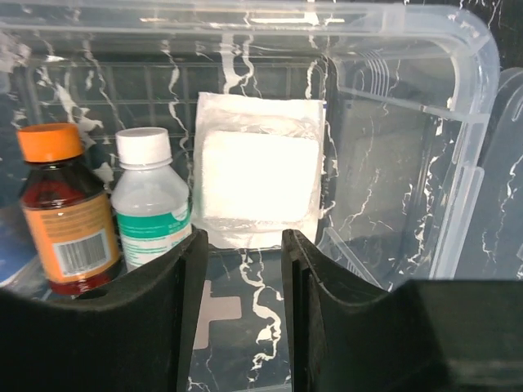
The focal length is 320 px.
1. With x increasing to the right across the image, is the x-coordinate of the orange cap @ (46,142) less than that of the white packet @ (258,147)?
Yes.
2. If the white packet @ (258,147) is handed over to where the orange cap @ (46,142) sits, which way does it travel in the image, right or left?
Left.
